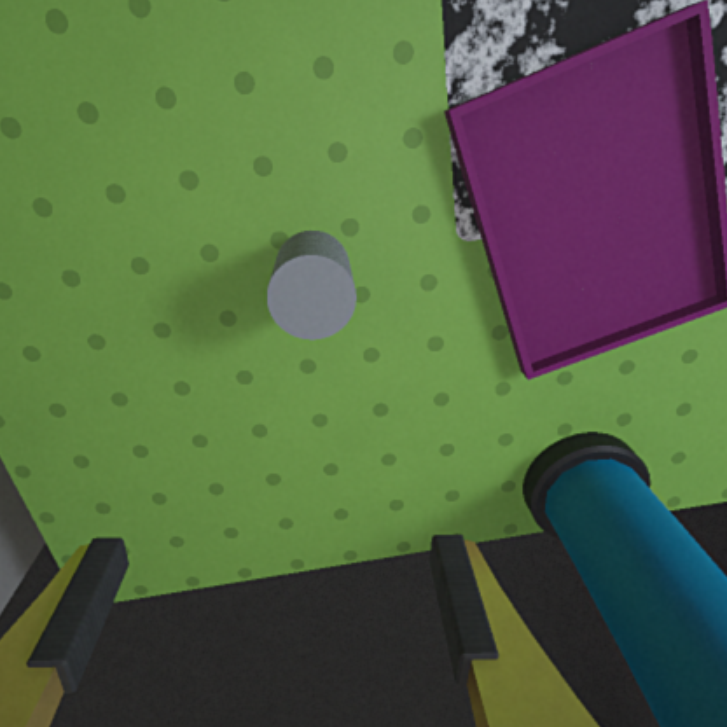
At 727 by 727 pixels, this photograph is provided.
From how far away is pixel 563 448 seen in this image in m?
0.389

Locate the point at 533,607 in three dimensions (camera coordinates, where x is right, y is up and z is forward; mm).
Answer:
(455, -653, 1453)

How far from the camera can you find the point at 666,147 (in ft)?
1.002

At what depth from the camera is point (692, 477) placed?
424mm

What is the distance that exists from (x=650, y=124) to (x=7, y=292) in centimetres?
39.8

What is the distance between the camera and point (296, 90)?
277 millimetres

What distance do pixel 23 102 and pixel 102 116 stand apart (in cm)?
4.1

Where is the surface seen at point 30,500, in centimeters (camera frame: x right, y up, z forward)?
(-25.0, -10.2, 38.3)

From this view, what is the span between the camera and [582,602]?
4.786ft

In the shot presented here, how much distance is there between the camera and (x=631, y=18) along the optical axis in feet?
0.907

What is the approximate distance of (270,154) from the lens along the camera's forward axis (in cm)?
29.1

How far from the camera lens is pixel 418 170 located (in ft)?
0.991
